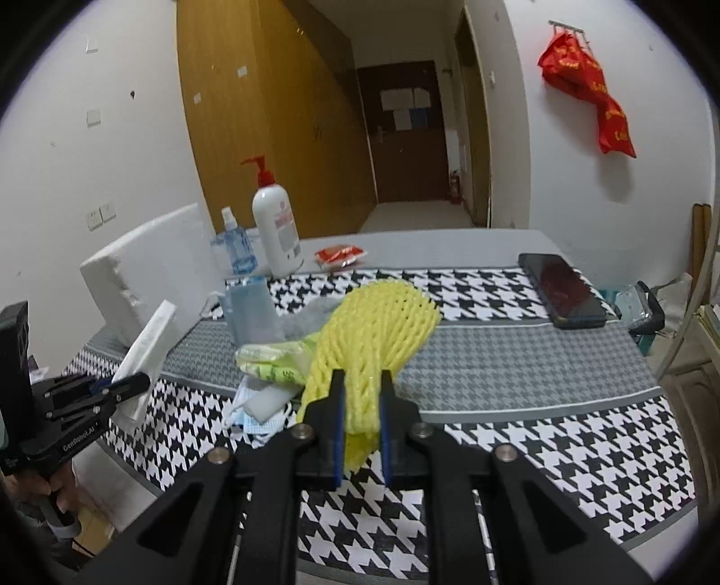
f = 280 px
Is the spot at pixel (x=427, y=227) more distant from the camera than 4 m?
no
Report the point-to-point distance between the spot at pixel (x=427, y=227) and the spot at pixel (x=408, y=183).
approximately 1.22 m
How much more remote from the camera is the spot at pixel (x=408, y=183) than the spot at pixel (x=230, y=414)?
approximately 3.35 m
From the camera, how far is the spot at pixel (x=520, y=436)?
approximately 0.16 m
Is the spot at pixel (x=392, y=145) in front of the spot at pixel (x=215, y=200), as seen from the camera?
no
please estimate depth for the spot at pixel (x=476, y=225)
approximately 2.62 m
